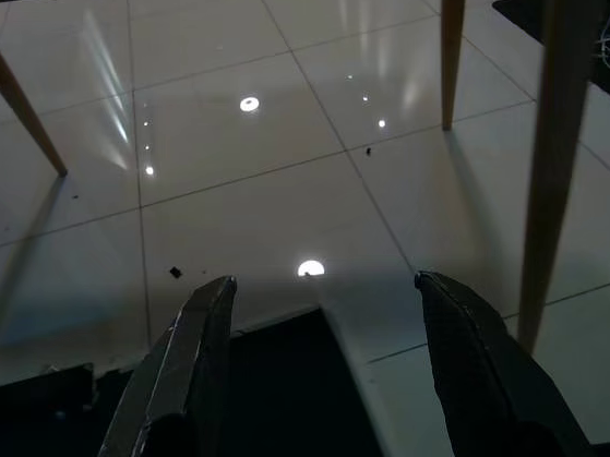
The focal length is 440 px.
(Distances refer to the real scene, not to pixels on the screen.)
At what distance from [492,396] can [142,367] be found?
0.196ft

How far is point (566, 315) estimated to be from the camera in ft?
2.813

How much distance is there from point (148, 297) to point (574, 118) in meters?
0.840

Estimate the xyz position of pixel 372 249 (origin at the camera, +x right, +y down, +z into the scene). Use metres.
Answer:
(0.150, 0.046, 0.996)

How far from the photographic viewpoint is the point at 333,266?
0.978m

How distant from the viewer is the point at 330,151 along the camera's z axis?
1.195 meters

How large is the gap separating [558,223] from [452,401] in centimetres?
60.1

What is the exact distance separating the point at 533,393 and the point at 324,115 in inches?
49.80

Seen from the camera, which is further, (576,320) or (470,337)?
(576,320)

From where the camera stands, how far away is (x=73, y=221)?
1.110m

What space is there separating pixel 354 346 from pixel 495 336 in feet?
2.670

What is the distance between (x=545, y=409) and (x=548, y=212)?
1.963 ft

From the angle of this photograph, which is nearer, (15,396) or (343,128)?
(15,396)

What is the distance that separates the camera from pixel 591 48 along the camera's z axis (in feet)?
1.468

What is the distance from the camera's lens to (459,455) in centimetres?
8.8

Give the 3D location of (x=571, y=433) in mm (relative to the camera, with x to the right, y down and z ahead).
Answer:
(38, 29, 65)

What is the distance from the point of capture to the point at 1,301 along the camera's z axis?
3.209 feet

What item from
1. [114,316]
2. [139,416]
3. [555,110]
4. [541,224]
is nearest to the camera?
[139,416]

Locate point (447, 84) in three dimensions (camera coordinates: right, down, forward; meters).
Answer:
(0.342, -0.346, 1.072)

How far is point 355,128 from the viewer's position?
124.0 cm

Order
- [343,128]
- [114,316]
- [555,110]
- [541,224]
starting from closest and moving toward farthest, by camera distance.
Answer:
1. [555,110]
2. [541,224]
3. [114,316]
4. [343,128]

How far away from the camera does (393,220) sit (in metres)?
1.035

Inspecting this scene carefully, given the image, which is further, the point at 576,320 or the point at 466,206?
the point at 466,206
